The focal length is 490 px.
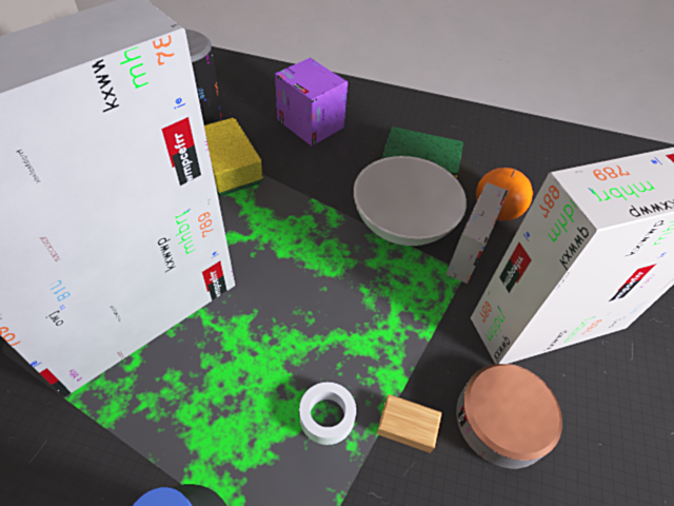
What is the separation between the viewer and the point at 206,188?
402 millimetres

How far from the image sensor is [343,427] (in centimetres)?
42.3

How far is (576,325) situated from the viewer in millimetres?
461

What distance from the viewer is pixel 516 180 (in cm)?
56.4

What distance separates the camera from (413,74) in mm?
2029

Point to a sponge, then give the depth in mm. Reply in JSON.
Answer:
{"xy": [232, 157], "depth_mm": 589}

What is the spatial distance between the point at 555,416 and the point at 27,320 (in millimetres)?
427

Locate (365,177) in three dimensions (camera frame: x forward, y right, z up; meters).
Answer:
(0.584, 0.034, 0.089)

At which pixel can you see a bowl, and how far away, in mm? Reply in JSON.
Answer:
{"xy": [409, 199], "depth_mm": 610}

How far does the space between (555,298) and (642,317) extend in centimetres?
21.1

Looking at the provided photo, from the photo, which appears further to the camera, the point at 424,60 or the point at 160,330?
the point at 424,60

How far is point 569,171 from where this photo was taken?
35.4 centimetres

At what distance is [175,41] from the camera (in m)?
0.302

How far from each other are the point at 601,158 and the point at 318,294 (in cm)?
45.4

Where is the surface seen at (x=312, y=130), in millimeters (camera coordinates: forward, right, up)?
(646, -32, 160)

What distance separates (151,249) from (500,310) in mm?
312

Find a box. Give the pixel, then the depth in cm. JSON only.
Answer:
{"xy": [476, 232], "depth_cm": 49.6}

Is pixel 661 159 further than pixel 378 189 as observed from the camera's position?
No

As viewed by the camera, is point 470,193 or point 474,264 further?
point 470,193

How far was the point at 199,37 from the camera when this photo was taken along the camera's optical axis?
61.4 cm
